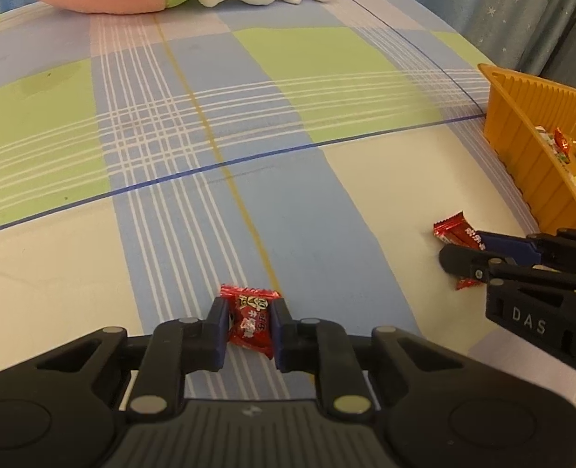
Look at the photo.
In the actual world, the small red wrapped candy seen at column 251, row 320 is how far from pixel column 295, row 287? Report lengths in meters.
~0.049 m

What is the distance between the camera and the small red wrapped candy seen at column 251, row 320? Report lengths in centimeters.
~14.7 cm

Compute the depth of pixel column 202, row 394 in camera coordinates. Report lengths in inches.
~6.0 in

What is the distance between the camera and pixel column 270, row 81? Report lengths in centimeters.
~27.8 cm

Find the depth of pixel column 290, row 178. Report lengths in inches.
~9.0 in

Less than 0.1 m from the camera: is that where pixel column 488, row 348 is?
No

